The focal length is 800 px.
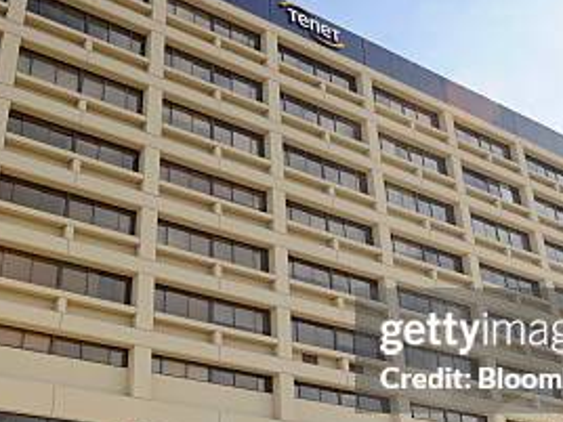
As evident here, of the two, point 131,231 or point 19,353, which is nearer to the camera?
point 19,353

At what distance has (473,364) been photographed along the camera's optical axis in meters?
46.6

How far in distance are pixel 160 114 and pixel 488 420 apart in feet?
80.4

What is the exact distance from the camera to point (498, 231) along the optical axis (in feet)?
176

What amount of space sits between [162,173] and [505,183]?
2790 cm

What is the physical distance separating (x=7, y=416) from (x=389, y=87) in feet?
108

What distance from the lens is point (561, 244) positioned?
2277 inches

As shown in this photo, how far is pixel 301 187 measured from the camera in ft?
143

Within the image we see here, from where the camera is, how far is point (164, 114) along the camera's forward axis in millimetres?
40162

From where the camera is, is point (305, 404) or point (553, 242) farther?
point (553, 242)

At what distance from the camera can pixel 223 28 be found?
1815 inches

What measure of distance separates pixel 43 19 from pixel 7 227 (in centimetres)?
1123

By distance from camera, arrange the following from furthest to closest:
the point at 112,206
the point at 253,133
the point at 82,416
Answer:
the point at 253,133, the point at 112,206, the point at 82,416

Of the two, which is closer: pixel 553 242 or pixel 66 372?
pixel 66 372

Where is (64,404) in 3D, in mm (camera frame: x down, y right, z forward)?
(7403, -8340, 30334)

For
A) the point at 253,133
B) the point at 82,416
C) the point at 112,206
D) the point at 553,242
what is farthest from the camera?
the point at 553,242

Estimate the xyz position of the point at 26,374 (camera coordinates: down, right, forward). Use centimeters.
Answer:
(638, -994, 3073)

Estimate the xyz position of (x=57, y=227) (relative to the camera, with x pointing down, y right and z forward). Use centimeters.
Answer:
(72, -963, 3401)

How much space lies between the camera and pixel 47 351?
31.8 m

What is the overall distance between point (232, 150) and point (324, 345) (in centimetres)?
1102

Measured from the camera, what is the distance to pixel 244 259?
40030 millimetres

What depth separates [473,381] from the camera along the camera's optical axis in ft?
150

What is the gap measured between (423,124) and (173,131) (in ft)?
65.9
